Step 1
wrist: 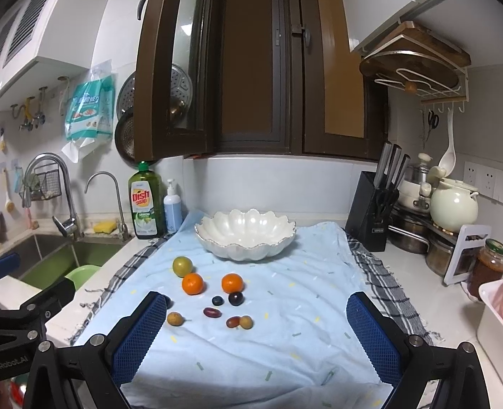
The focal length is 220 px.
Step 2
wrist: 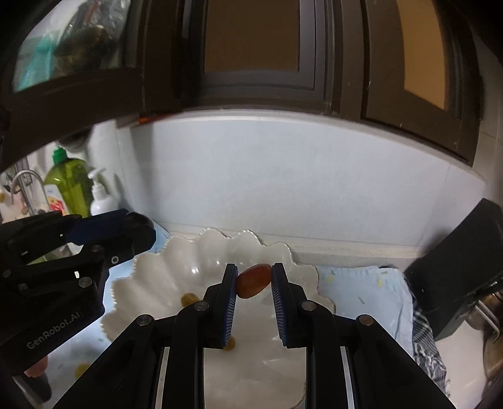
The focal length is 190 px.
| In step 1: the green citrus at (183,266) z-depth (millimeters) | 459 |
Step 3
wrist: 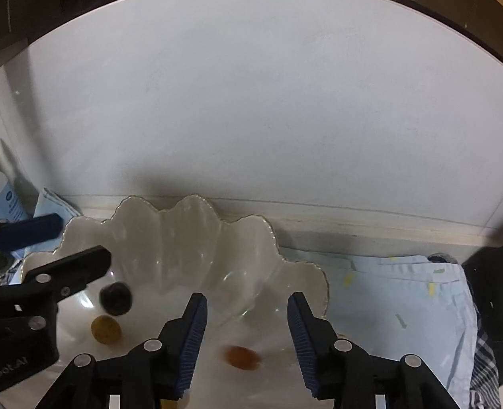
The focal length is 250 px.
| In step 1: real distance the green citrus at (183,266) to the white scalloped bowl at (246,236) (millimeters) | 267 |
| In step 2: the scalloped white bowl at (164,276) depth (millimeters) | 272 |
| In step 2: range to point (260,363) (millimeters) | 187 |
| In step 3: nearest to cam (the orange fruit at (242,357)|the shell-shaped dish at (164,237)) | orange fruit |
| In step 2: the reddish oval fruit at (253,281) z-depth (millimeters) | 113 |
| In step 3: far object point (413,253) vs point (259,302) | point (413,253) |
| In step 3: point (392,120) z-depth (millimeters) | 156 |
